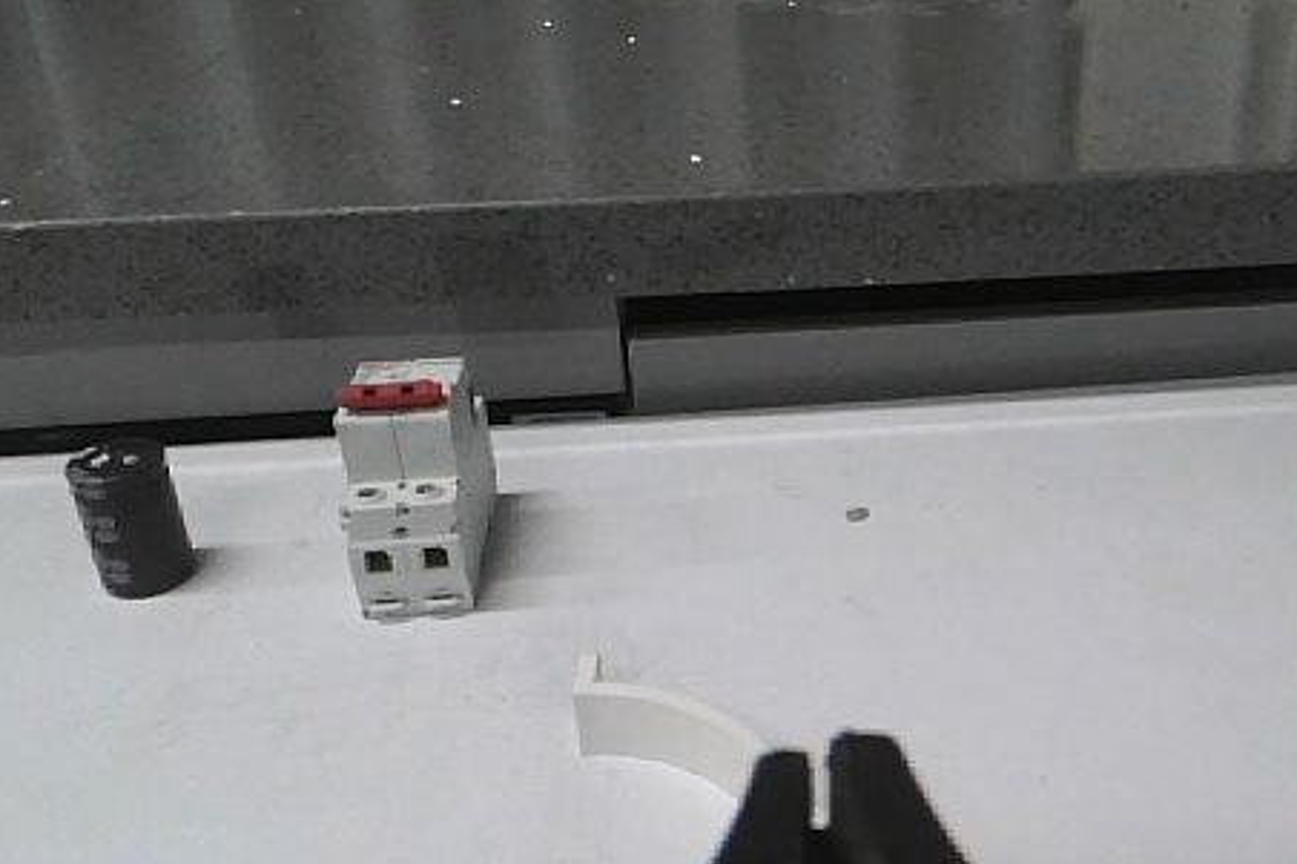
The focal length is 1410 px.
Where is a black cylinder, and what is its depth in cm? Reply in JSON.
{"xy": [124, 498], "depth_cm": 44.5}
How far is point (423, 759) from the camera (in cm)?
39.3
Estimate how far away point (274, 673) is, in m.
0.43
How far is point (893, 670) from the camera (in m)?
0.42
